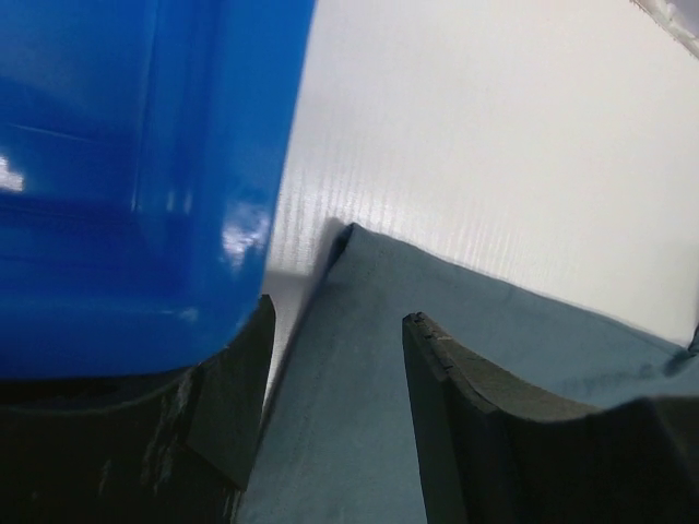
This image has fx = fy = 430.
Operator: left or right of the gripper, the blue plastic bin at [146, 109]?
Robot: left
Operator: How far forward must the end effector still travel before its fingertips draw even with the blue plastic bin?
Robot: 3.0 cm
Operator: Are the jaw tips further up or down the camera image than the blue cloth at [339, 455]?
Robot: up
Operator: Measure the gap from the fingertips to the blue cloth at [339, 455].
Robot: 6.9 cm
